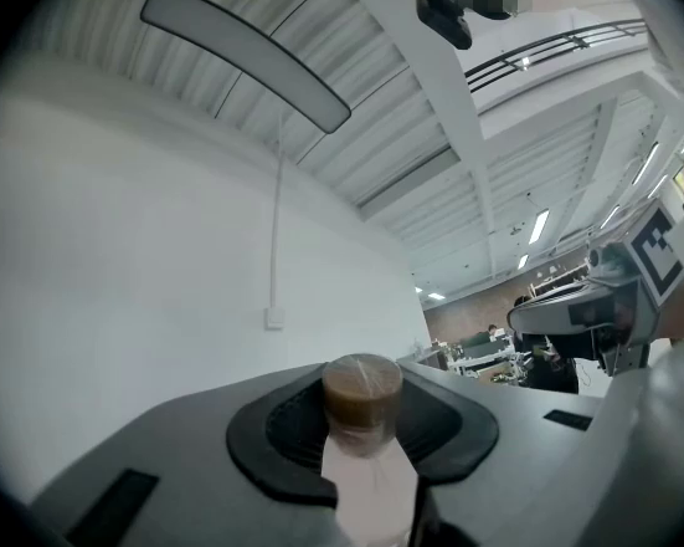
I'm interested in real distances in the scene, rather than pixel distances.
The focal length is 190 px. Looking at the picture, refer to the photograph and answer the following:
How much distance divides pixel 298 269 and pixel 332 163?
1037 millimetres

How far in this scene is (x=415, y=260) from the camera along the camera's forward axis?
11.577 ft

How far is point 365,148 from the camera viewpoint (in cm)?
138.1

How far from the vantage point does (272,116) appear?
104.4cm

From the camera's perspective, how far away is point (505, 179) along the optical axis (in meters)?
1.715

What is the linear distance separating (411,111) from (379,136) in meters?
0.323

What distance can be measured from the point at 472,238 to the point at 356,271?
2.756 m

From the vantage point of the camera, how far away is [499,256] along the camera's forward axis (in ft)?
12.747

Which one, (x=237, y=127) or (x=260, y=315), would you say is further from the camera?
(x=237, y=127)

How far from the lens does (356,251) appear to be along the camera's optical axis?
64.07 inches

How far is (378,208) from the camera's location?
1.857 meters

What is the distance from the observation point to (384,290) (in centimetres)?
173.2

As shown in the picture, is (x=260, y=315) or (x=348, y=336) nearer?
(x=260, y=315)

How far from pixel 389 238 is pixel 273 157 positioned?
1.698m

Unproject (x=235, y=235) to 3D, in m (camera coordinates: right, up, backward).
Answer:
(-0.513, 0.177, -0.831)

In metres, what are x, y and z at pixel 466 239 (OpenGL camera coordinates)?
(2.279, 0.627, -2.975)

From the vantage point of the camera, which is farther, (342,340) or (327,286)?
(327,286)

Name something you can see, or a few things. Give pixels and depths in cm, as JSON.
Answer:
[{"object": "bottle", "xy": [363, 412], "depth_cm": 8.2}]
